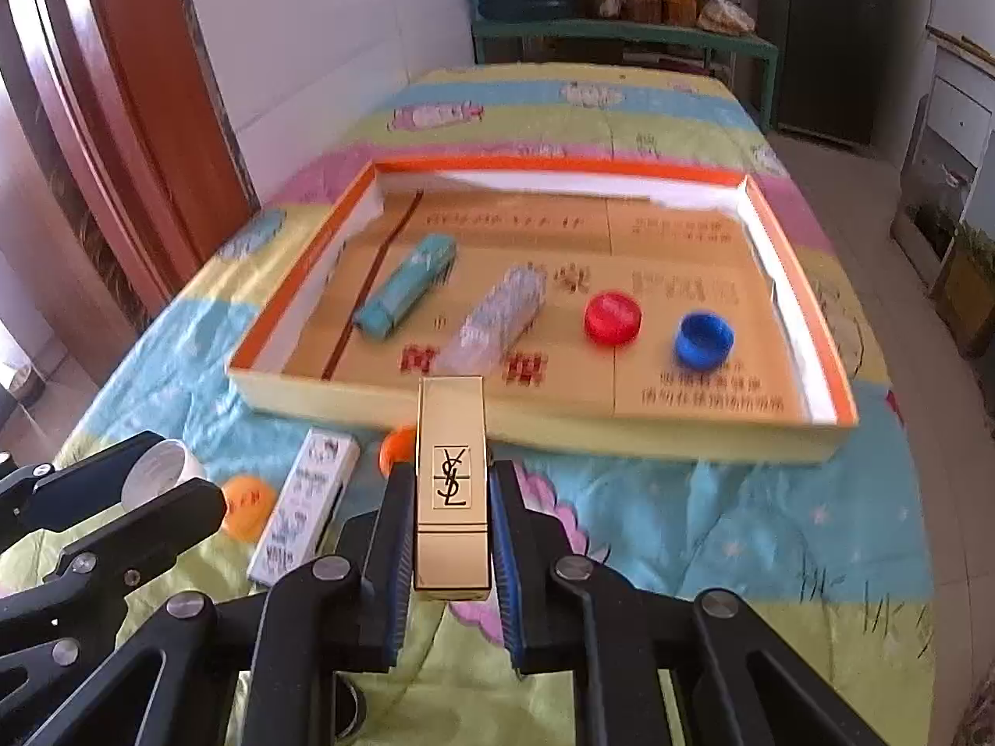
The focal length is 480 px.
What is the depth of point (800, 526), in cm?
15.8
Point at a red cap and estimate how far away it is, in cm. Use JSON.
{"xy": [613, 315], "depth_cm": 23.7}
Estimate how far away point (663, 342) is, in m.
0.24
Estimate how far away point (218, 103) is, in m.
0.34
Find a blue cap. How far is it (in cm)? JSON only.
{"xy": [704, 336], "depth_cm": 22.8}
